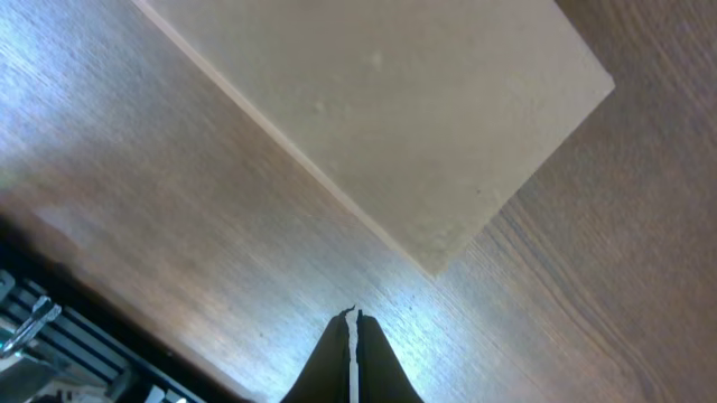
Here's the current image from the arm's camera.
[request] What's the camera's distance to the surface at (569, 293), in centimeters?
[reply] 33.5 centimeters.
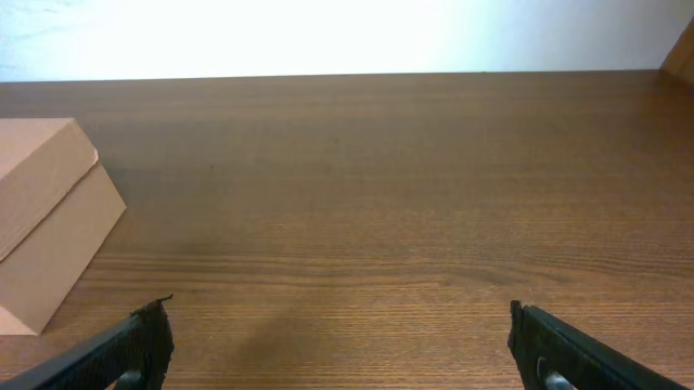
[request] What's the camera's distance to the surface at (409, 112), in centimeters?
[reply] 49.0 centimeters.
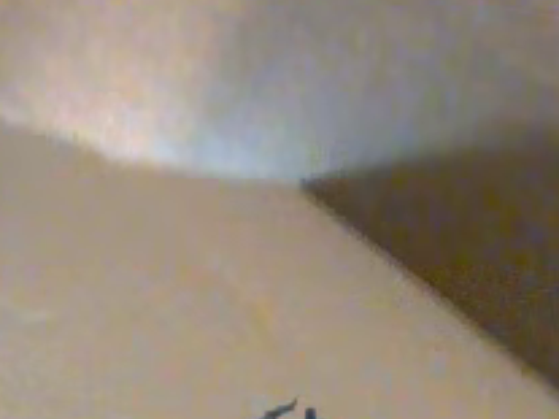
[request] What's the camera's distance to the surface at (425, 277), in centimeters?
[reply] 31.8 centimeters.
